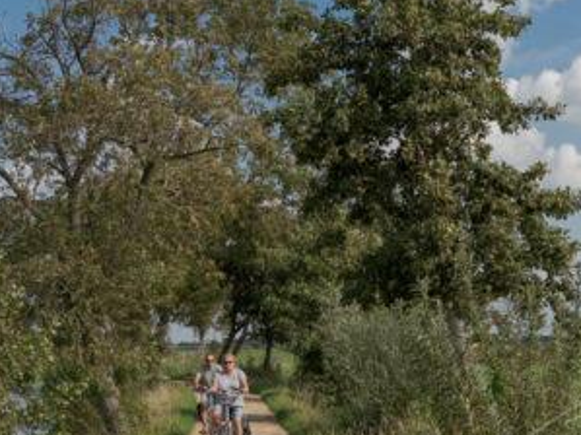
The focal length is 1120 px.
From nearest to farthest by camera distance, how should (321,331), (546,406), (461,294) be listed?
(546,406), (461,294), (321,331)

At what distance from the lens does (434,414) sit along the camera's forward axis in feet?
43.7

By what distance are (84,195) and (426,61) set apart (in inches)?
543

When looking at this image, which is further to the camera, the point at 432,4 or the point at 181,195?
the point at 181,195

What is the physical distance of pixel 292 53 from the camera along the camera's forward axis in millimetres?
18114

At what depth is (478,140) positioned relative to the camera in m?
17.3

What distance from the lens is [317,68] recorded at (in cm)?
1761

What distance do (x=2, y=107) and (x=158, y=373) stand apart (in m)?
11.2

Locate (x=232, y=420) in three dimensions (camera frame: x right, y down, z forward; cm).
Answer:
(-109, 385, 2136)

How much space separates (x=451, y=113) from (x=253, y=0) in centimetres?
2011

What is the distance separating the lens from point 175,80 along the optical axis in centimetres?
2833

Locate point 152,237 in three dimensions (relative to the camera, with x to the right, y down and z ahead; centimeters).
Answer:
(-338, 52, 2842)

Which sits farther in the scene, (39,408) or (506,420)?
(39,408)

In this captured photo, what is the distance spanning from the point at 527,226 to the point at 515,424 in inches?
232

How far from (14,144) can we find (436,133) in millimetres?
13969

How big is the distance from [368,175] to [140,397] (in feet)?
54.9

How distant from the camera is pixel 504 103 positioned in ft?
56.6

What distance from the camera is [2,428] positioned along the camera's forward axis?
52.7 feet

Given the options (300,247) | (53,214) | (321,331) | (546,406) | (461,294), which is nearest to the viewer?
(546,406)

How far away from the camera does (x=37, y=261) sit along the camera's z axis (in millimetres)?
25826

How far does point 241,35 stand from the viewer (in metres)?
35.6

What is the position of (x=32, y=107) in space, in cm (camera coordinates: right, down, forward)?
(-604, -258, 2754)
